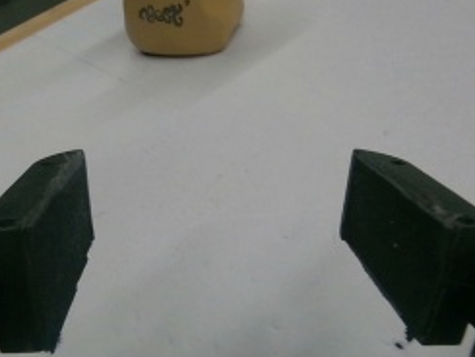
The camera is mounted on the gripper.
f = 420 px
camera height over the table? 6 in
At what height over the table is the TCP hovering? 3 in
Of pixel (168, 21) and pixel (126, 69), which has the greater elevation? pixel (168, 21)
